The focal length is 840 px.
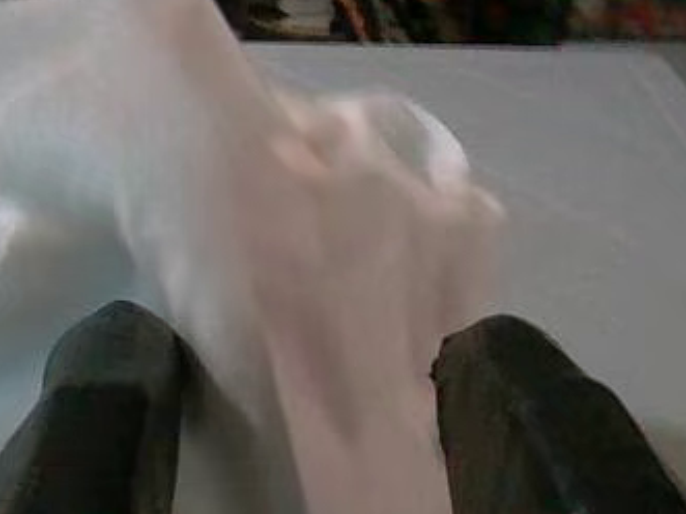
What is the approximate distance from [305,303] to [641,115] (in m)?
0.488

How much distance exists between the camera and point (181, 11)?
11.3 cm

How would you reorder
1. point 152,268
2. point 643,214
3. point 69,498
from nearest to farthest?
1. point 69,498
2. point 152,268
3. point 643,214

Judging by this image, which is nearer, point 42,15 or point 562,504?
point 562,504

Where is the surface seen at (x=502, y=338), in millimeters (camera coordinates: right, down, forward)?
(17, 9, 91)

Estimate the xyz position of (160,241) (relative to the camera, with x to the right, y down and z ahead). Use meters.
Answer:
(-0.020, -0.002, 0.090)

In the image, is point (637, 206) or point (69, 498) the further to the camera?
point (637, 206)

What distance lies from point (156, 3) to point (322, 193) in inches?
1.33

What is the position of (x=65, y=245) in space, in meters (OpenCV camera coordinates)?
(-0.032, -0.001, 0.096)

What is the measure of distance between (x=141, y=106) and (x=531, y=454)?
0.057 m

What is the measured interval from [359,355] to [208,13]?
0.053 meters

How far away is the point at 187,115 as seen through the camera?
0.318 ft

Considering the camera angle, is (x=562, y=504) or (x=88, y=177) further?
(x=88, y=177)

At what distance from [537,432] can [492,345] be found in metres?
0.017

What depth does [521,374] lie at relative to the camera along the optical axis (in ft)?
0.274

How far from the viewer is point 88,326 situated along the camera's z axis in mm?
83

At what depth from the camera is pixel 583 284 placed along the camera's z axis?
363mm

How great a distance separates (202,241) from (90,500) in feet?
0.117

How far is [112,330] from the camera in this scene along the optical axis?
0.082m

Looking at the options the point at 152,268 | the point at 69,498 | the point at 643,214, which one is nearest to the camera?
the point at 69,498

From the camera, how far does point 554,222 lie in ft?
1.349

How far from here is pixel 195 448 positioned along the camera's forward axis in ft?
0.297

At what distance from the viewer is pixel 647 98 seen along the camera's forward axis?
0.572m
